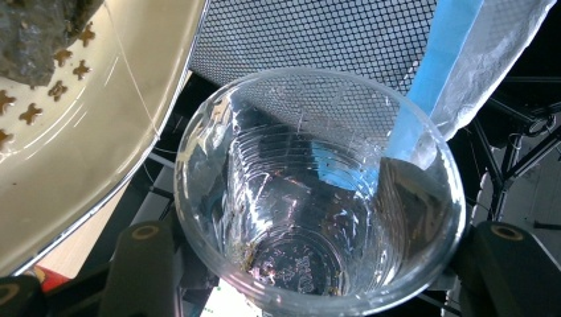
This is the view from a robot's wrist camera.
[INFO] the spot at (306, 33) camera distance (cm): 17.7
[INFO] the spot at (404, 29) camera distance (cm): 15.8
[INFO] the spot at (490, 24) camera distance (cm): 14.0
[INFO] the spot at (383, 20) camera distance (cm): 15.9
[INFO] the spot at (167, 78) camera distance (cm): 12.2
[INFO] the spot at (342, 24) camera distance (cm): 16.7
